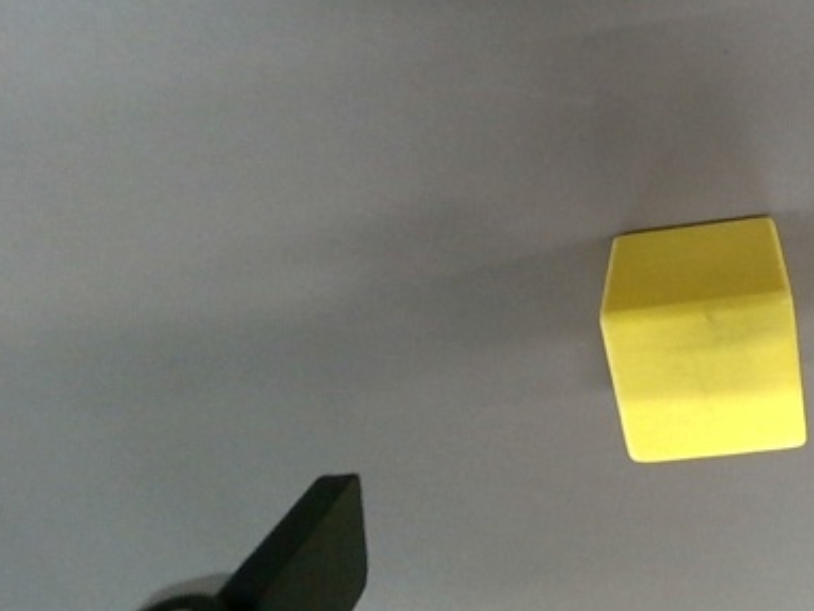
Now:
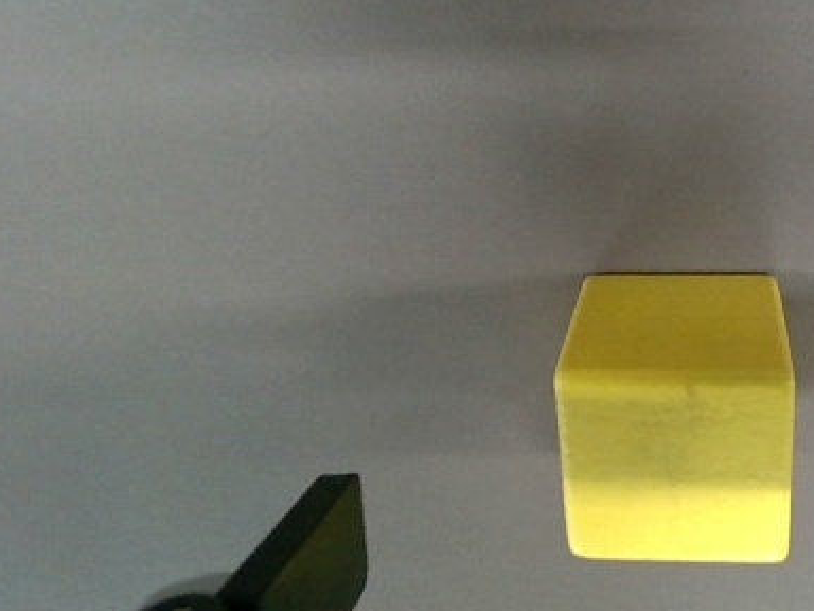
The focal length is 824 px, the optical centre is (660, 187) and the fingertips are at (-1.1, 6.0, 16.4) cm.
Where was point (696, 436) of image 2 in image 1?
[719, 353]
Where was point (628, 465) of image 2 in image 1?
[668, 383]
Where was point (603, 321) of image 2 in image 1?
[632, 272]
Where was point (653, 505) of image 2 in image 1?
[693, 413]
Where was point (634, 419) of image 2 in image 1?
[668, 345]
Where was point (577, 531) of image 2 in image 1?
[633, 440]
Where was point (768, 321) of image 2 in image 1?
[769, 255]
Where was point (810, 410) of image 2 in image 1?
[812, 325]
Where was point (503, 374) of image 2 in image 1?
[554, 325]
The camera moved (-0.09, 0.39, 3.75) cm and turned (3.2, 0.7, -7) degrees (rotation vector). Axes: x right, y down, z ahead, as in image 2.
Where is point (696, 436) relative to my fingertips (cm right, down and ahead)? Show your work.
Same point in image 1: (719, 353)
Lens distortion: small
With the camera's turn undone = (719, 353) rotated by (-3.2, -0.7, 7) degrees = (686, 407)
Disparity in y = 407 - 436 = -29 px
Pixels from centre = 407 - 187 = 220 px
Depth = (focal length · move down - pixels from centre · move ahead) / disparity = (824 · 0.39 - 220 · 3.75) / (-29) = (321.36 - 825) / (-29) = -503.64 / (-29) = 17.4 cm
Right of the camera = (x - centre x) · depth / focal length = (696 - 660) · 17.4 / 824 = 0.8 cm
Down from the camera = (y - centre y) · depth / focal length = (436 - 187) · 17.4 / 824 = 5.3 cm
Offset = (right, down, depth) - fingertips = (0.8, 5.3, 17.4) - (-1.1, 6.0, 16.4) = (1.9, -0.7, 1.0) cm
Between the fingers? maybe
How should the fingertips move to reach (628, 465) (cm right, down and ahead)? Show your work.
Same point in image 1: (668, 383)
Lens distortion: small
With the camera's turn undone = (668, 383) rotated by (-3.2, -0.7, 7) degrees = (631, 431)
Disparity in y = 431 - 465 = -34 px
Pixels from centre = 431 - 187 = 244 px
Depth = (focal length · move down - pixels from centre · move ahead) / disparity = (824 · 0.39 - 244 · 3.75) / (-34) = (321.36 - 915) / (-34) = -593.64 / (-34) = 17.5 cm
Right of the camera = (x - centre x) · depth / focal length = (628 - 660) · 17.5 / 824 = -0.7 cm
Down from the camera = (y - centre y) · depth / focal length = (465 - 187) · 17.5 / 824 = 5.9 cm
Offset = (right, down, depth) - fingertips = (-0.7, 5.9, 17.5) - (-1.1, 6.0, 16.4) = (0.4, -0.1, 1.1) cm
Between the fingers? maybe
